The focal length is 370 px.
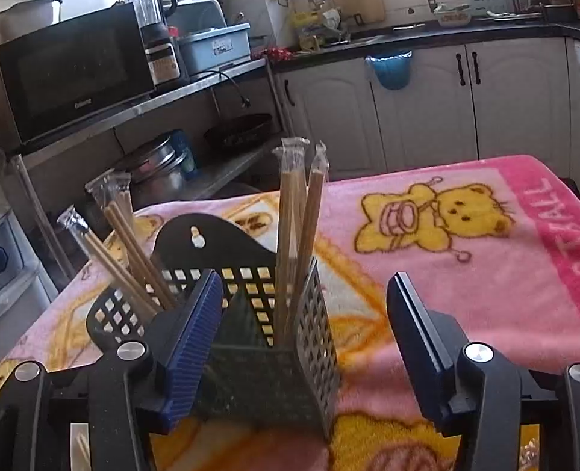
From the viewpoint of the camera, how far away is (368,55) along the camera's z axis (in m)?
1.32

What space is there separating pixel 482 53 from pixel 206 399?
1.40 metres

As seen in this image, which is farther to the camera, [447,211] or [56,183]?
[56,183]

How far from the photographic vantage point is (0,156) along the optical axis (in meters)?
0.67

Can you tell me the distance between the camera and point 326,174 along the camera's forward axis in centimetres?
20.5

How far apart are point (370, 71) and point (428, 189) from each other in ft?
3.32

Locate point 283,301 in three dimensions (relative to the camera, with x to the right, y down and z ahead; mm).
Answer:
(-4, 45, 251)

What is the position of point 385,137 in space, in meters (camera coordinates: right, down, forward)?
(0.406, -0.411, 1.493)

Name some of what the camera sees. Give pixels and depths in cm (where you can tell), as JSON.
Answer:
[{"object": "dark green mesh utensil basket", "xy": [272, 371]}, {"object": "pink bear-print blanket", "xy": [579, 275], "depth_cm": 28.9}]

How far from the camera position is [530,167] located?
0.49 meters

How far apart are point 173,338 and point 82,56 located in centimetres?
92.4

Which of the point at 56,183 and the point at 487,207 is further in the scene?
the point at 56,183

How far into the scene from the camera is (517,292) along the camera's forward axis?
309mm

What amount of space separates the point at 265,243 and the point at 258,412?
0.949 ft

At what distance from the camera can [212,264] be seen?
0.913 ft

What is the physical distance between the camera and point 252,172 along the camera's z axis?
170.3cm

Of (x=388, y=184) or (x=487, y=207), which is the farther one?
(x=388, y=184)

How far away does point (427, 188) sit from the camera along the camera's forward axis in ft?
1.76
